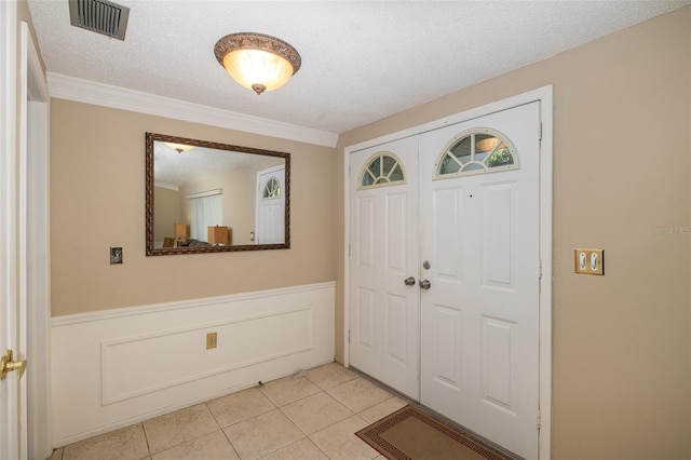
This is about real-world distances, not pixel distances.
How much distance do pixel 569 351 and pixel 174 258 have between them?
2.69 metres

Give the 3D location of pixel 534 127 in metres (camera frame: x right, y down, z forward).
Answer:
(1.11, -0.60, 1.88)

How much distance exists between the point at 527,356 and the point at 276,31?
2.26 meters

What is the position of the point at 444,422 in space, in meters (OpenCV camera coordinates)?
(0.72, 1.40, 2.32)

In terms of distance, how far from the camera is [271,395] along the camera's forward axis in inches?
106

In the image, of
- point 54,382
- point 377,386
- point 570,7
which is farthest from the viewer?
point 377,386

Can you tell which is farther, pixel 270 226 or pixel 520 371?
pixel 270 226

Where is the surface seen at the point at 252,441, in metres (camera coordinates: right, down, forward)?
(-0.62, 1.40, 2.12)

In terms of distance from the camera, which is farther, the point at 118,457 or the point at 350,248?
the point at 350,248

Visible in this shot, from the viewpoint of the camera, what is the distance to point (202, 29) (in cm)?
154

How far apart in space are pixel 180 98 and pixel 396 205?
1866mm

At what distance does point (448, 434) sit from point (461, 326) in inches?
28.8

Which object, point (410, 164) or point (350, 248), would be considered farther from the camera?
point (350, 248)

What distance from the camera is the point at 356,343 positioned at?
3150 mm

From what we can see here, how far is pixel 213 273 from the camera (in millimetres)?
2654

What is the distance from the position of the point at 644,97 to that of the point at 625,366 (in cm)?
130

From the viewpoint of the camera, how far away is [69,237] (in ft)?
6.89

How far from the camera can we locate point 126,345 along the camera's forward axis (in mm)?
2291

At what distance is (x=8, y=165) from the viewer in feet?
3.43

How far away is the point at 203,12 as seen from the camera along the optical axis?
1422 mm

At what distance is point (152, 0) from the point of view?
53.3 inches

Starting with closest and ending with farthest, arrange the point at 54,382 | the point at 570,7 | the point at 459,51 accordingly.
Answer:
the point at 570,7
the point at 459,51
the point at 54,382

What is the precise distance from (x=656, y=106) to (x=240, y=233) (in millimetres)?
2757
